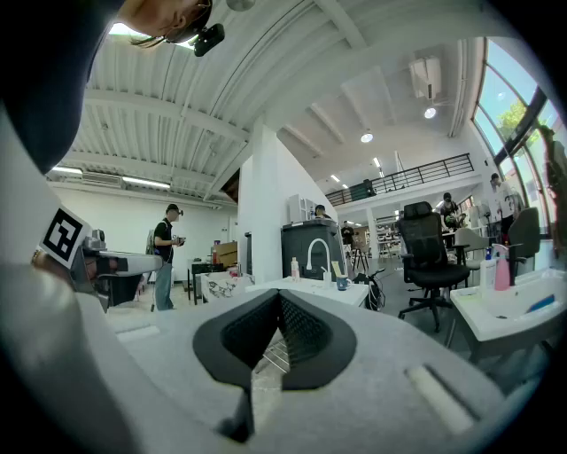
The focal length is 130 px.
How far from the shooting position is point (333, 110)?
4.151 m

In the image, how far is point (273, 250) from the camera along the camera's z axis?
1317 millimetres

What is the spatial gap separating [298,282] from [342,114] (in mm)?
6347

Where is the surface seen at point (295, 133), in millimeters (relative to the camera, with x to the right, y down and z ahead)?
(595, -3966, 5158)

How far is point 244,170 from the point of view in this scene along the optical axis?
2.335 meters

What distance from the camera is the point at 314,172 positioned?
22.456 feet

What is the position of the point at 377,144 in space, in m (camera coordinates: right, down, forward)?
(4.194, -3.520, 4.591)

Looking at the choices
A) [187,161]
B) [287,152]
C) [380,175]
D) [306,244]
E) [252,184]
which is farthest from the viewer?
[380,175]

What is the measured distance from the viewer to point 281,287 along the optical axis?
0.935m

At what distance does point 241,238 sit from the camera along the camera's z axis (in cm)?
204.5

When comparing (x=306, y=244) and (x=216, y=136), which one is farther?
(x=216, y=136)

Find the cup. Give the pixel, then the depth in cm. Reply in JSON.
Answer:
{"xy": [342, 282], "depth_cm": 75.7}

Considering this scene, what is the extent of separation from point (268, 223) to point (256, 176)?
22.41 inches

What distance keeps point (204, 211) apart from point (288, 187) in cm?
293.3

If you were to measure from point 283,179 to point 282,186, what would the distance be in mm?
199

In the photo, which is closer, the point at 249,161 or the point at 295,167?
the point at 249,161

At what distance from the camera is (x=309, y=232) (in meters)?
1.264

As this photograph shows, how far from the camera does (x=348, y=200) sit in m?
6.001
